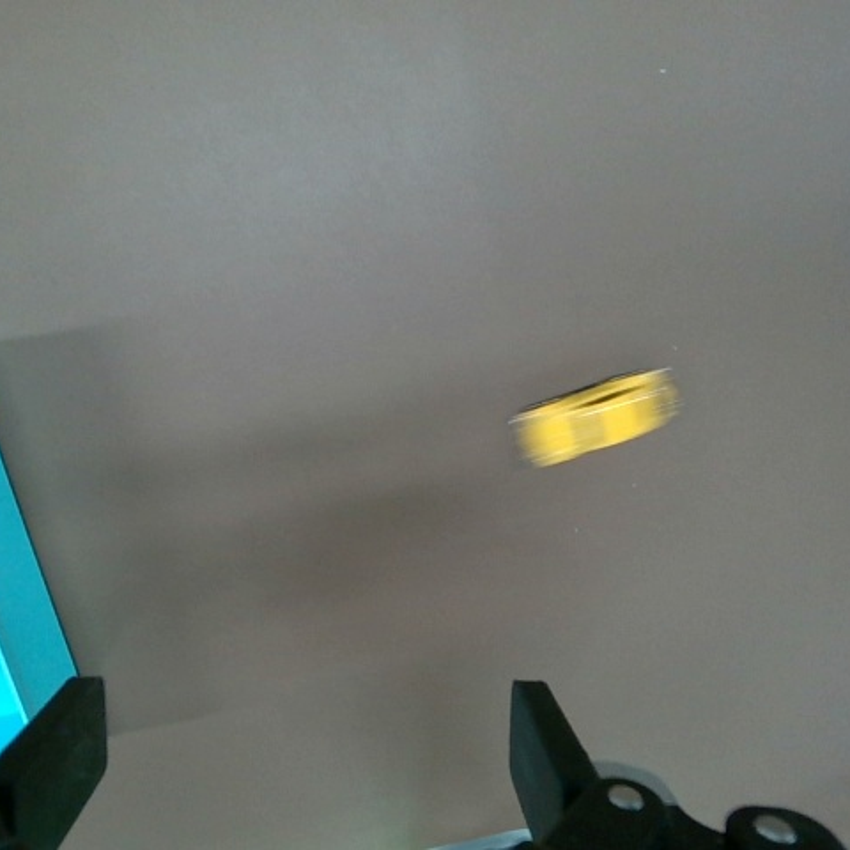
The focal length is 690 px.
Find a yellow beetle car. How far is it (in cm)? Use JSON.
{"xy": [615, 411], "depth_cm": 53.6}
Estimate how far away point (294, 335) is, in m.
0.510
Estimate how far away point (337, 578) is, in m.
0.556
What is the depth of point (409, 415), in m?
0.529
